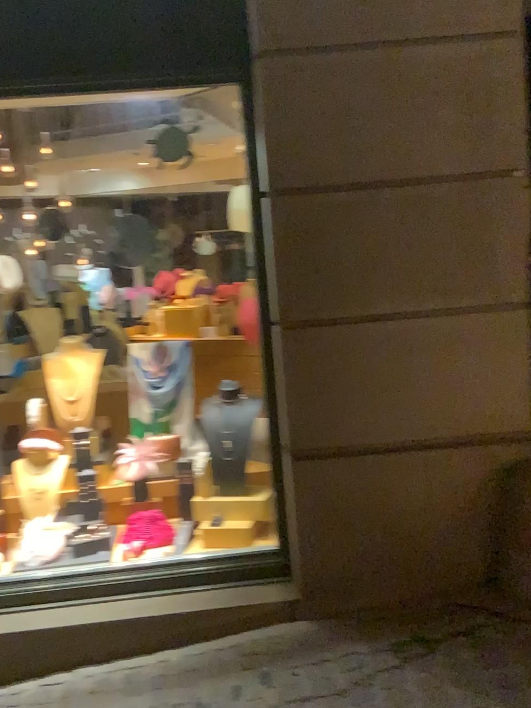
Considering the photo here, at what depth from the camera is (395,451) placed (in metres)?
3.17

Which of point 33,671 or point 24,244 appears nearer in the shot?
point 33,671

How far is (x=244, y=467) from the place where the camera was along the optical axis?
3.77 metres

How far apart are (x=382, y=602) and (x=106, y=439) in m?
1.51

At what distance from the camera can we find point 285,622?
127 inches

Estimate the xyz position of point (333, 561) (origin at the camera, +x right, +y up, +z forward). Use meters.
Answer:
(0.25, -0.76, 3.22)

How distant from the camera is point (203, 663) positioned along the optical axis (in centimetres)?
304

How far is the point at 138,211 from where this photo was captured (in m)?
3.21

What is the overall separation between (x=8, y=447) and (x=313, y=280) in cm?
181

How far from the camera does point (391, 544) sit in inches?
127

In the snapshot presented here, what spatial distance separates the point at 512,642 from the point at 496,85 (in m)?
1.87

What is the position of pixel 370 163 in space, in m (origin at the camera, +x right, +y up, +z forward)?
(0.37, 0.67, 3.01)

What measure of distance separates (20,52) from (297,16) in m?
0.99

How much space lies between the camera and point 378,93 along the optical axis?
298 centimetres

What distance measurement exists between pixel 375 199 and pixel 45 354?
1.84 metres

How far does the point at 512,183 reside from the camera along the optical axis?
3052 mm

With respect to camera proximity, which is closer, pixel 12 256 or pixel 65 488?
pixel 65 488

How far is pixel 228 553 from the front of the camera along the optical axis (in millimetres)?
3380

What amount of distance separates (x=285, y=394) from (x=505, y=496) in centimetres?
88

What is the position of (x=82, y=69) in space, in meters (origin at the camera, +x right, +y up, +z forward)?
(-0.66, 1.02, 3.04)

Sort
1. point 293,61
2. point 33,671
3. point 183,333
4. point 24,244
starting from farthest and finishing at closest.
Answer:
point 24,244 → point 183,333 → point 33,671 → point 293,61

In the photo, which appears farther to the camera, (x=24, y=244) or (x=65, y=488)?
(x=24, y=244)

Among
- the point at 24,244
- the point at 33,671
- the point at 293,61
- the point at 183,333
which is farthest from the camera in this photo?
the point at 24,244
